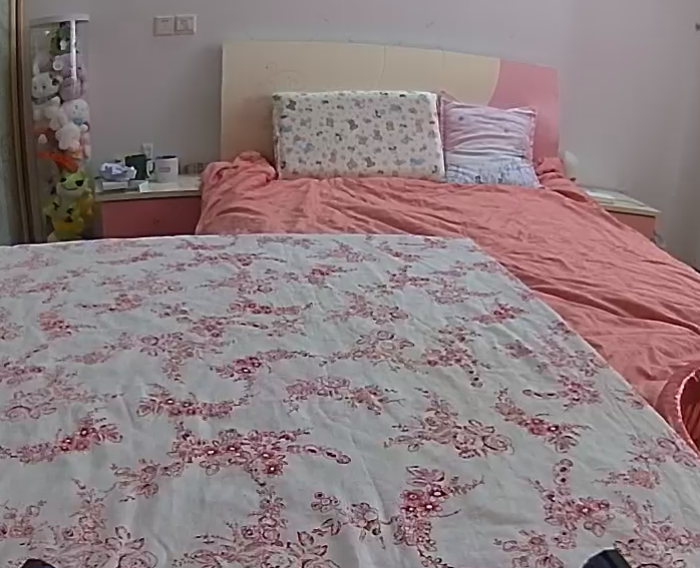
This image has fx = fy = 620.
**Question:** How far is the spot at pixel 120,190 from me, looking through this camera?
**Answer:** The spot at pixel 120,190 sits 224.5 centimeters from the camera.

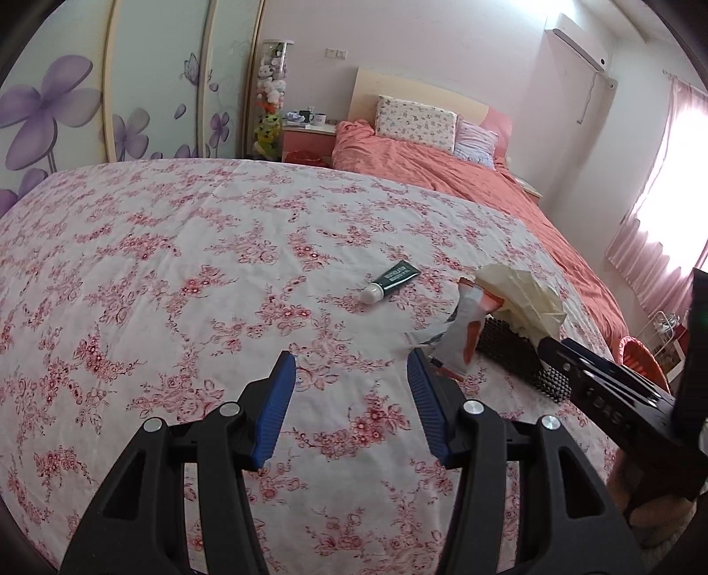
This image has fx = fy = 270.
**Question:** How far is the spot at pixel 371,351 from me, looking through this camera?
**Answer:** The spot at pixel 371,351 sits 19.2 centimeters from the camera.

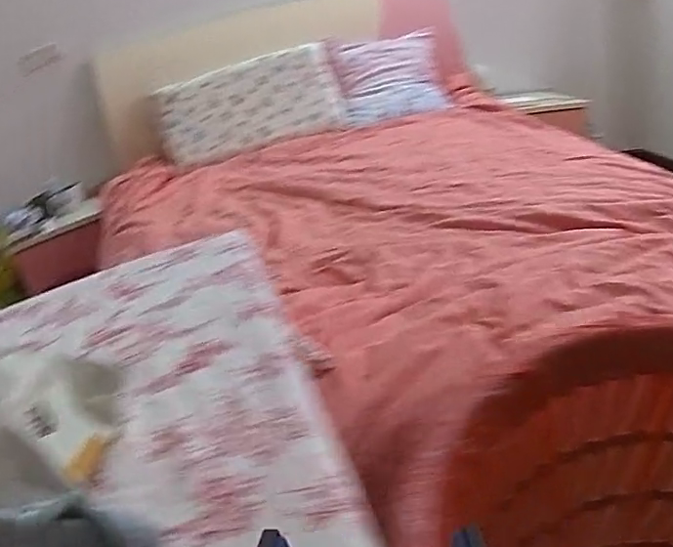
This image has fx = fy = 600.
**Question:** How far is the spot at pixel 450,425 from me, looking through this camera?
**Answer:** The spot at pixel 450,425 sits 26.5 centimeters from the camera.

